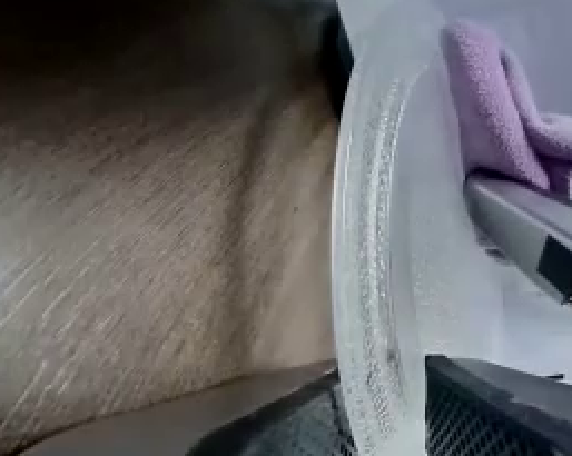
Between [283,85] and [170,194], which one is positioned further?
[283,85]

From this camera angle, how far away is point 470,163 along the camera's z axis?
142 millimetres

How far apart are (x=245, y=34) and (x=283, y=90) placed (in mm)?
28

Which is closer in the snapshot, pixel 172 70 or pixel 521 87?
pixel 172 70

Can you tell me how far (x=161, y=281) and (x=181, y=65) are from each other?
57 mm

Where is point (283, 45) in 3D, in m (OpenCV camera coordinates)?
(-0.004, -0.078, 0.137)

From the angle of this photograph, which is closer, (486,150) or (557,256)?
(557,256)

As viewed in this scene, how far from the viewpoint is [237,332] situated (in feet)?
0.319

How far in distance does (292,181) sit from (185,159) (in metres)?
0.052

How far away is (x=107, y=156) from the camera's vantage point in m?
0.071

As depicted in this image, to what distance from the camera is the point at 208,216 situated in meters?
0.095

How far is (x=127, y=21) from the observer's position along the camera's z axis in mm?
75

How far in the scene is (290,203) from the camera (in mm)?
130

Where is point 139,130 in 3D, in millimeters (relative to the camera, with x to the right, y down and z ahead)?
(-35, -22, 78)

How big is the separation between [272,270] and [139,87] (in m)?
0.068

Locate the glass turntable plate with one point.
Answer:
[366,245]

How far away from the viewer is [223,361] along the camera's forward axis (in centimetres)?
9.1

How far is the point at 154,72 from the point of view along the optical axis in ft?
0.269
